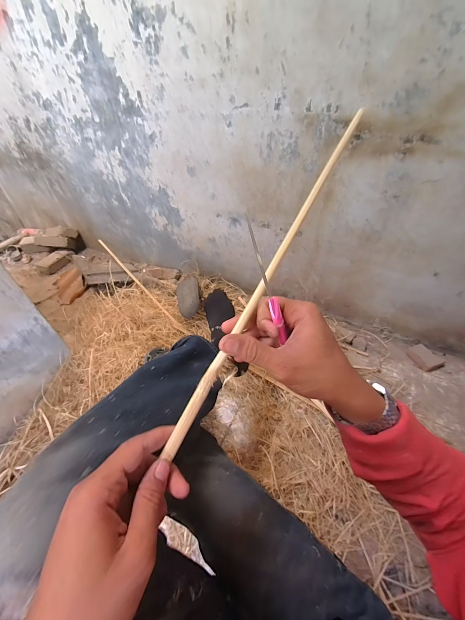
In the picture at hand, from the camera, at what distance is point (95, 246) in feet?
5.53

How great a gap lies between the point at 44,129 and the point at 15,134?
270mm

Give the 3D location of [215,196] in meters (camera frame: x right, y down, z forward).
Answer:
(-0.072, -0.475, 1.085)

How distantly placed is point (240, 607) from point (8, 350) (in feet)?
2.90

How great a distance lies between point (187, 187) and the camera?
1115 millimetres

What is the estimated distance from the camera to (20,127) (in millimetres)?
1312

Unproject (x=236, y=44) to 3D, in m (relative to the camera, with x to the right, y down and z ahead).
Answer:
(0.011, -0.769, 0.750)

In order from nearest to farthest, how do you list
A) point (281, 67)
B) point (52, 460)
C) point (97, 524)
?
point (97, 524)
point (52, 460)
point (281, 67)

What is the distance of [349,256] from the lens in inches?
39.51

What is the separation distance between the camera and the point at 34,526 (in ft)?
0.68

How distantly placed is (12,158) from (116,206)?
72.9cm

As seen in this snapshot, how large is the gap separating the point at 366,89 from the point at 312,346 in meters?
0.82

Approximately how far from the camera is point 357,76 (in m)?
0.68

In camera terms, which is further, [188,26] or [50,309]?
[50,309]

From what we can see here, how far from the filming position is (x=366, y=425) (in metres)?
0.26

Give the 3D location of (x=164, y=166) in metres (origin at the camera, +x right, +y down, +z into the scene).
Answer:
(-0.289, -0.610, 1.104)

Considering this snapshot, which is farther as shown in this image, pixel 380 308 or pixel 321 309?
pixel 321 309

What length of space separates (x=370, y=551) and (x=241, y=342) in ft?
2.62

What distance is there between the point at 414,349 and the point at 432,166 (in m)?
0.69

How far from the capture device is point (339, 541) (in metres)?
0.67

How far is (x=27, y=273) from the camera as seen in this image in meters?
1.55

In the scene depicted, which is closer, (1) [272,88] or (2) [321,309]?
(1) [272,88]

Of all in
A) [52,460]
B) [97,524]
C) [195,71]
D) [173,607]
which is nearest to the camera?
[97,524]
